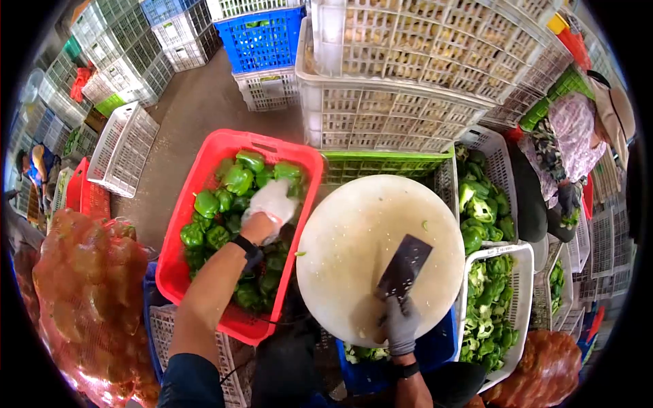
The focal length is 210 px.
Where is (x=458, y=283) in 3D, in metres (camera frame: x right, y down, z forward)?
(0.381, 0.263, 0.465)

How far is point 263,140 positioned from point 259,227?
0.32 meters

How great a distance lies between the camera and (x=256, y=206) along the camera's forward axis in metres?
0.44

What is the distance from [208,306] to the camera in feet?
0.84

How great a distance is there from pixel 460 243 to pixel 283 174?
22.99 inches

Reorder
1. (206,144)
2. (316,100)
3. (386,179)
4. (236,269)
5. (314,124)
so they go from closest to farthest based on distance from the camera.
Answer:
(236,269) → (316,100) → (314,124) → (386,179) → (206,144)

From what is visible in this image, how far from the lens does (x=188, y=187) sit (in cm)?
58.6

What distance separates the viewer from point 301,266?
1.603 feet

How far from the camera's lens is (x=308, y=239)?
1.696ft

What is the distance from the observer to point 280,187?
0.47 metres

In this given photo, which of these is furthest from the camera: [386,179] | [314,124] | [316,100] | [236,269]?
[386,179]

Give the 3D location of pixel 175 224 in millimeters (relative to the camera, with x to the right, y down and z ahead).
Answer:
(-477, 106, 540)

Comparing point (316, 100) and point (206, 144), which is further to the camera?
point (206, 144)

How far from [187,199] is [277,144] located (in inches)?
14.15

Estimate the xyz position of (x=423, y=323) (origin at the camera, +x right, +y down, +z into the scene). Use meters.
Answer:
(0.262, 0.352, 0.429)

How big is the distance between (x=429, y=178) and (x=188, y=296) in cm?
87.1

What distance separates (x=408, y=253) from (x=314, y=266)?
225 mm

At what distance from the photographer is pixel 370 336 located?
410 mm

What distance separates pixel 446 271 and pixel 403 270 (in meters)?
0.18

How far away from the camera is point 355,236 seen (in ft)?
1.70

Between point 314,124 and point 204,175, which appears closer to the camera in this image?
point 314,124

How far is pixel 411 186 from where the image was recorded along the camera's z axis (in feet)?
1.84

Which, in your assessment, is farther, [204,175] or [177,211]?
[204,175]
